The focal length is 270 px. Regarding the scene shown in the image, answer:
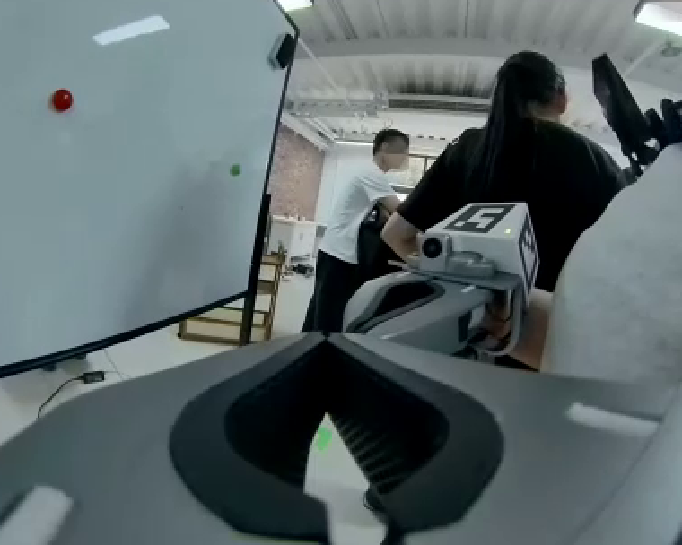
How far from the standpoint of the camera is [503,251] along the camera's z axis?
18.0 centimetres

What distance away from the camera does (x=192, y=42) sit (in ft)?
1.17

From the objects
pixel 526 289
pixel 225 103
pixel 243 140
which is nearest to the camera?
pixel 526 289

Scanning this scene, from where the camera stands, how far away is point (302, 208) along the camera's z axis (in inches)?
167.53

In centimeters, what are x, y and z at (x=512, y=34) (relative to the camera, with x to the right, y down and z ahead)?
(159.6, -196.7, 158.2)

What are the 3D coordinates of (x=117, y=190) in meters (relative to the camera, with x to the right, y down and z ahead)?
(-0.371, -0.116, 0.350)

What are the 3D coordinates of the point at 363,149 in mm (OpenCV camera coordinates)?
(391, -1978, 4075)

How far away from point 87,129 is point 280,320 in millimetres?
2578

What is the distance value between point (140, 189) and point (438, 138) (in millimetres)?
4371

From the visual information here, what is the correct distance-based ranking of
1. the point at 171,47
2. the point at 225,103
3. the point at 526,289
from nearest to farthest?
the point at 526,289 < the point at 171,47 < the point at 225,103

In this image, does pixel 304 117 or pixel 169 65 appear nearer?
pixel 169 65

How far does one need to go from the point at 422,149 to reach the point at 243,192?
404.8 centimetres

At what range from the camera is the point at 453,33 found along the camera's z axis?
1.74 meters

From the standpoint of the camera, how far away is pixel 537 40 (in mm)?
1549

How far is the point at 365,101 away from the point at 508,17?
2.21 metres

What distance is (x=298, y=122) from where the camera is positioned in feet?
12.06

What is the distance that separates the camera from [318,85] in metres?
3.05

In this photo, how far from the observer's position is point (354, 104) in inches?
129.25

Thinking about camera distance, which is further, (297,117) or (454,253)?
(297,117)

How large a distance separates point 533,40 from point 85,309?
3241 millimetres

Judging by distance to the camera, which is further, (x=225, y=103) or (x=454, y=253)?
(x=225, y=103)

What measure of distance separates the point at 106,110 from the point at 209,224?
34.7 centimetres

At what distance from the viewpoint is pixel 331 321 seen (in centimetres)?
174.1
